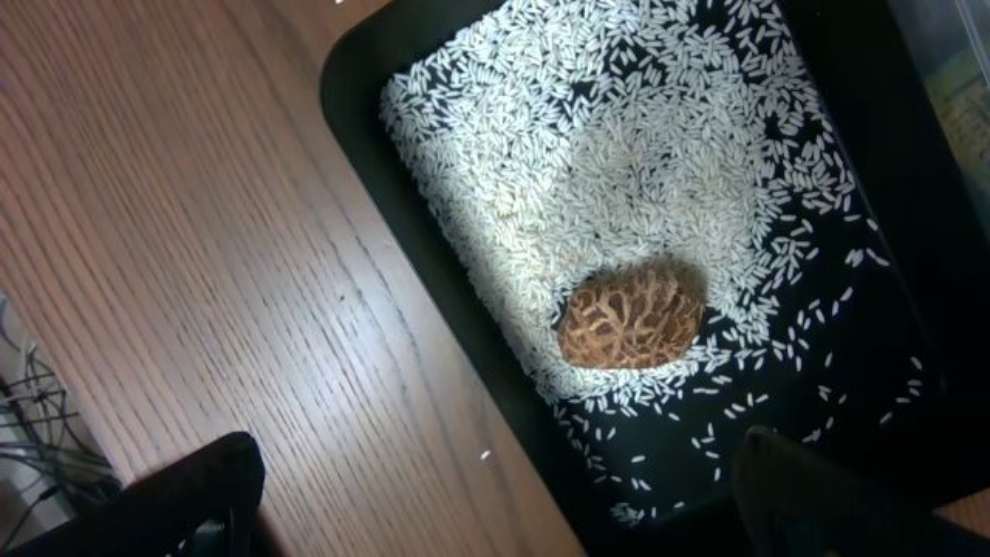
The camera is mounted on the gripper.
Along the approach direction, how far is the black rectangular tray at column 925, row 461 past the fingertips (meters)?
0.094 meters
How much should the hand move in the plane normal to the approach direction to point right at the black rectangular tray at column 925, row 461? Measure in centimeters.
19.2 centimeters to the right, 9.9 centimeters down
